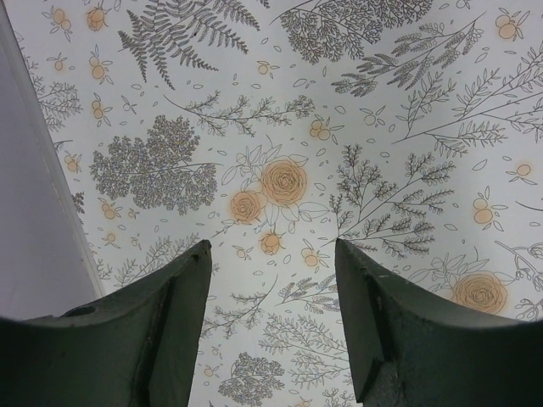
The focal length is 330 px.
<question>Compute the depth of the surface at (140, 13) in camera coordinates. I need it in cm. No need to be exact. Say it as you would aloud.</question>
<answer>twenty-eight centimetres</answer>
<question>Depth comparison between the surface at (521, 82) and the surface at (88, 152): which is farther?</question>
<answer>the surface at (88, 152)</answer>
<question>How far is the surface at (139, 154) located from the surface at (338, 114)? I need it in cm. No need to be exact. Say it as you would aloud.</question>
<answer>eighteen centimetres</answer>
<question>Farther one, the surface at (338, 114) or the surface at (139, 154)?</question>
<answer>the surface at (139, 154)</answer>
